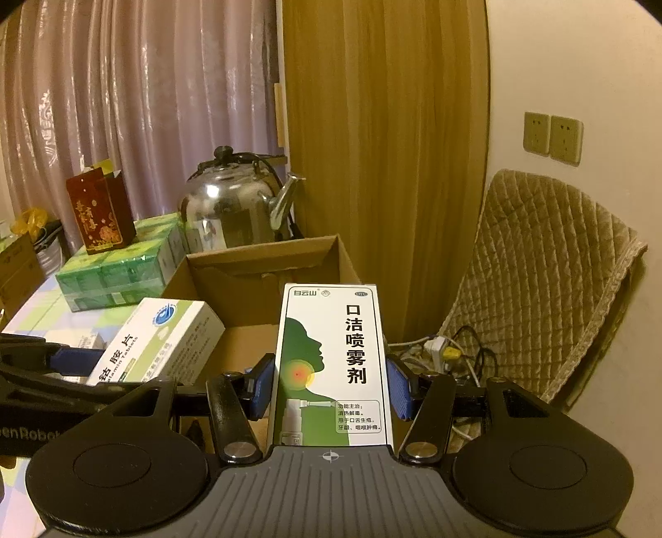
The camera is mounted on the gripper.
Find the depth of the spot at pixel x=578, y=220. Around 15.3 in.
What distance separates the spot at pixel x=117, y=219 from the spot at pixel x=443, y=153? Approximately 29.2 in.
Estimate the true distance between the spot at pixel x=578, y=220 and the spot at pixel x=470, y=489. 21.4 in or so.
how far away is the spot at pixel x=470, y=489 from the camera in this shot Its depth is about 1.7 in.
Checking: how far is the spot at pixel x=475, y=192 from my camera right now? The spot at pixel x=475, y=192 sits about 29.1 in away.
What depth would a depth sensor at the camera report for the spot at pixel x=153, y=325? 6.6 in or so.
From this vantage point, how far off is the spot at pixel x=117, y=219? The camera is 19.3 in from the spot at pixel x=117, y=219.
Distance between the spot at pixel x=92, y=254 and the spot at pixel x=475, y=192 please About 36.9 in apart.
